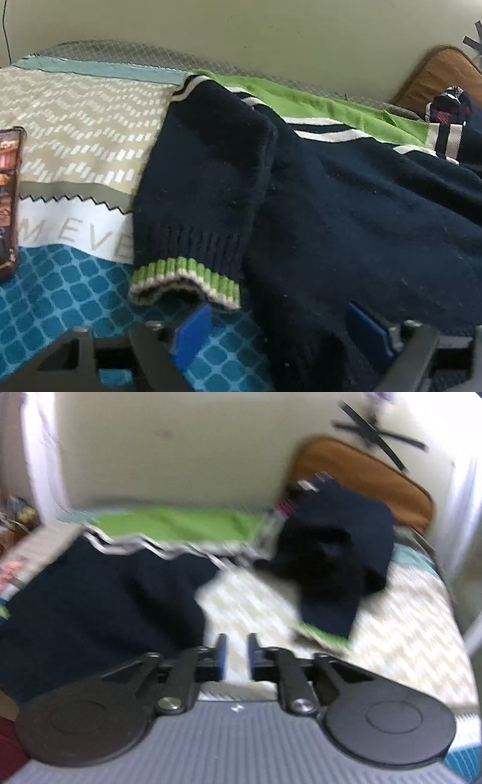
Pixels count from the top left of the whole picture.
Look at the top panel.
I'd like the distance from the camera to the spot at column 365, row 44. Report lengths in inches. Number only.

23.1

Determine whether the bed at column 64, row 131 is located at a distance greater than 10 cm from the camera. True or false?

True

